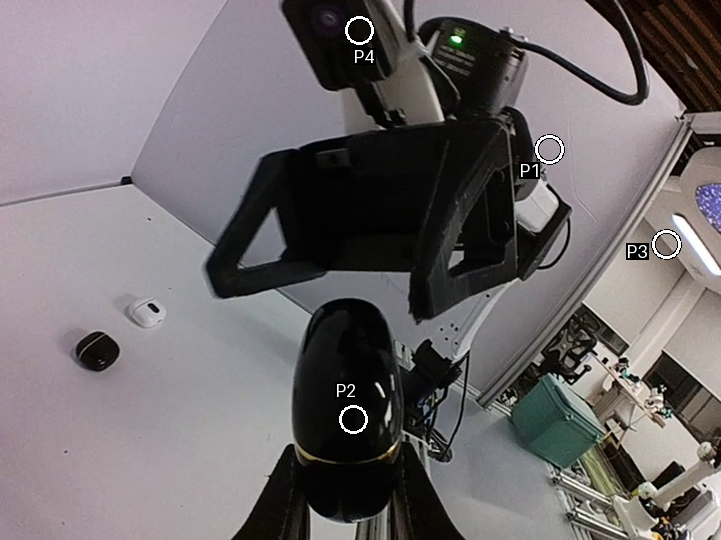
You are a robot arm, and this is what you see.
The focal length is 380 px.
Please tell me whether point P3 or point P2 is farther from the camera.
point P3
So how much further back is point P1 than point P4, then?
599 mm
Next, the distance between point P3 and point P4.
6181 mm
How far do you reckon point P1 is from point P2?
841 mm
